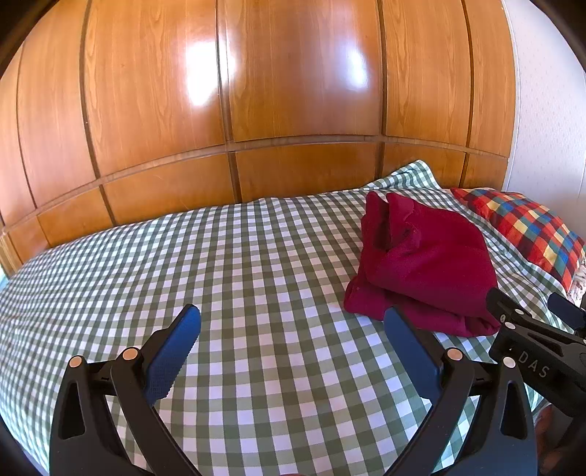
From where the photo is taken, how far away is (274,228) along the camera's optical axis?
0.458 metres

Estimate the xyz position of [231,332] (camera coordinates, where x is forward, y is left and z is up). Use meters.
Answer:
(0.277, 0.081, -0.111)

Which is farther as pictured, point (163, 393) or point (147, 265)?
point (147, 265)

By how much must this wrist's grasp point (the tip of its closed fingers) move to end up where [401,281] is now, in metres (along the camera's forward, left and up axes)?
(0.103, -0.124, -0.002)

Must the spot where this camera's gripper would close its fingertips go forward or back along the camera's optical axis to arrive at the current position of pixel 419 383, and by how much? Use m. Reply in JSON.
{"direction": "back", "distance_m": 0.064}

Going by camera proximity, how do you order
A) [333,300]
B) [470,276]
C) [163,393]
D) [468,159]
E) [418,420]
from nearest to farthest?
[163,393] → [418,420] → [470,276] → [333,300] → [468,159]

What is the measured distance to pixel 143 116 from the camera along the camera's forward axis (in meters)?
0.377

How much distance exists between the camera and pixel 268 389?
21.6 cm

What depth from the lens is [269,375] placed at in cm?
23.0

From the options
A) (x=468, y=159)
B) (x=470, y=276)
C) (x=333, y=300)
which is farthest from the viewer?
(x=468, y=159)

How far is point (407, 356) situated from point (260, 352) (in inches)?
8.34

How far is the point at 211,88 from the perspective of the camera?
38.5cm

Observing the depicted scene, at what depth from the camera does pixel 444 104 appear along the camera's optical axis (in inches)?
18.44

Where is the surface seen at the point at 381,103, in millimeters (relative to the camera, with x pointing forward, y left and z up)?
(462, -231, 378)

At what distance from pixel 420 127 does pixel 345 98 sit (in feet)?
0.844

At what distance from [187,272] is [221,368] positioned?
0.200 m

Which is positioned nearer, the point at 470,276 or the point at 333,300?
the point at 470,276

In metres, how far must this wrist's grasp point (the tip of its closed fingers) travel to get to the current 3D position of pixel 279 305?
0.188

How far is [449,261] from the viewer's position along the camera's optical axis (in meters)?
0.241

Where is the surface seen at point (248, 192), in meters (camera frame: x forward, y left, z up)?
(0.550, 0.111, 0.142)

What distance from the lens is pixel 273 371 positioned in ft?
0.766

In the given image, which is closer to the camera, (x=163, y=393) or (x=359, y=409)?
(x=163, y=393)

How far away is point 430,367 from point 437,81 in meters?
0.743

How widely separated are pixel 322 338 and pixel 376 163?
1.637 ft

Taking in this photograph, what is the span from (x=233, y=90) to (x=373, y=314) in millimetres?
513

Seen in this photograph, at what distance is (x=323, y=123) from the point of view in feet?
1.581

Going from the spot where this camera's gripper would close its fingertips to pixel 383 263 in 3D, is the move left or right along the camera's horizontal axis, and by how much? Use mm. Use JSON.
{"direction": "right", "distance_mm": 104}
